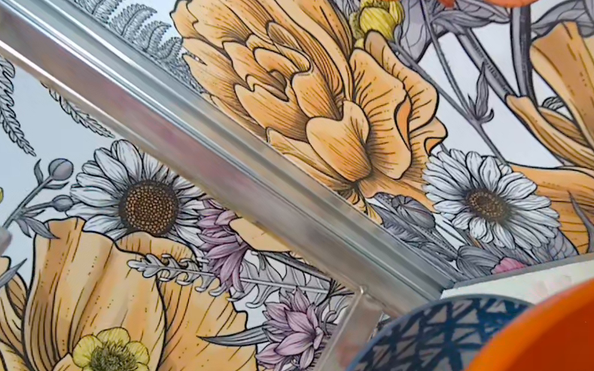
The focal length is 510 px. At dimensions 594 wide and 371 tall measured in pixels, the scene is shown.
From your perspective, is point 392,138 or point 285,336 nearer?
point 392,138

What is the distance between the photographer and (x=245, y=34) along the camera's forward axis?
1.387 ft

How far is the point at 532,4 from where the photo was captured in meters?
0.234

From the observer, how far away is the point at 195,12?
442 mm

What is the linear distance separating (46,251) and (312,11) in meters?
0.341

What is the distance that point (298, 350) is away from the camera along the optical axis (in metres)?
0.547

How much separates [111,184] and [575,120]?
443mm

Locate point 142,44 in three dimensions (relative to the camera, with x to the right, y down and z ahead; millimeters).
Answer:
(-138, -123, 547)

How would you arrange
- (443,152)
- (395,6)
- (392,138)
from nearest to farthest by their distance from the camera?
(395,6) < (443,152) < (392,138)

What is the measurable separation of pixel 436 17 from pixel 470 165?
0.127 metres

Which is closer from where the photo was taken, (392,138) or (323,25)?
(323,25)

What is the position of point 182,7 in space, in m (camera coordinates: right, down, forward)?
(-0.083, -0.129, 0.448)

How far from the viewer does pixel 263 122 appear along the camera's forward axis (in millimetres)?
532

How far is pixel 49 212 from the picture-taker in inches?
21.24

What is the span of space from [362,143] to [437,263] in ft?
0.640

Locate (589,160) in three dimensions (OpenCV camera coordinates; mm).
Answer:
(181, -15, 285)

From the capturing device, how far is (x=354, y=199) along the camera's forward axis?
55.6cm

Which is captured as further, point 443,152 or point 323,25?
point 443,152

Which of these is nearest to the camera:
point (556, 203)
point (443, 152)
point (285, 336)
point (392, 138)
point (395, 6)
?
point (395, 6)

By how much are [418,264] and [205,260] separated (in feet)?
0.763

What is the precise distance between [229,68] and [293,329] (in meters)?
0.257

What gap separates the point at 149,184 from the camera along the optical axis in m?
0.563

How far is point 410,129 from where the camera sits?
383mm
